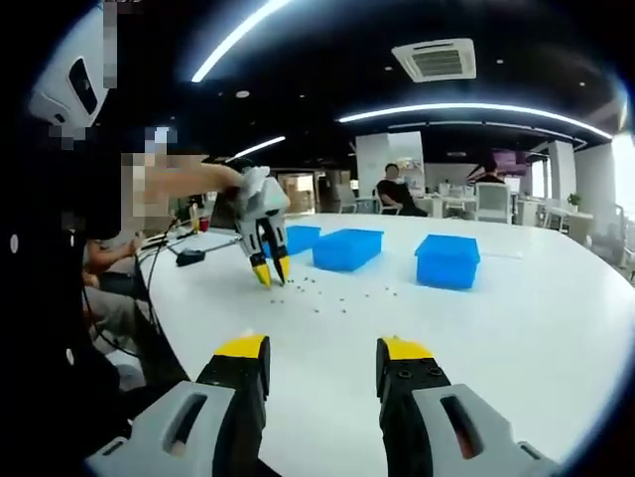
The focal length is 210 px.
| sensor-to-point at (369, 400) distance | 14 cm |
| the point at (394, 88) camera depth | 240 cm |
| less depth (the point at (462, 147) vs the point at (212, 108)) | The point at (212, 108) |
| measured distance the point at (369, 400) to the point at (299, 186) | 468 cm |
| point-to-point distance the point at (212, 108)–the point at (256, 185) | 362 cm |
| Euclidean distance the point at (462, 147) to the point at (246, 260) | 530 cm |
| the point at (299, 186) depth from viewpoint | 458 cm |
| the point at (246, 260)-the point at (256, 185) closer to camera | The point at (256, 185) |
